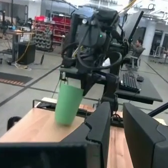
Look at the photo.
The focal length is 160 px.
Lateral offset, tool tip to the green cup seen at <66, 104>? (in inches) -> Left 4.9 in.
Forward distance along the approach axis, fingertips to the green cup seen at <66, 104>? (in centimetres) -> 36.3 cm.
